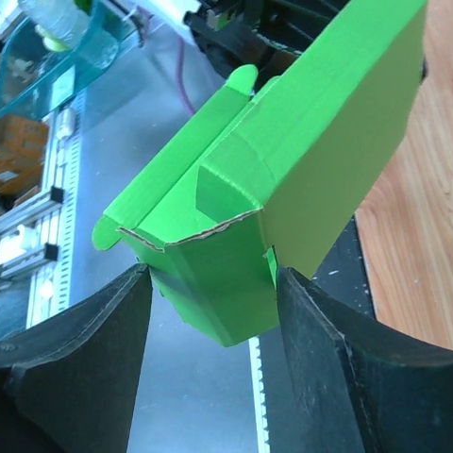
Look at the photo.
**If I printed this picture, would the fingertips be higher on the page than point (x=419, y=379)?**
Yes.

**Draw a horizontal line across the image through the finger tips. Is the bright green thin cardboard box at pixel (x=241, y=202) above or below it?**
Above.

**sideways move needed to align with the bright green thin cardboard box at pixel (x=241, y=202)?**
Right 1.3 centimeters.

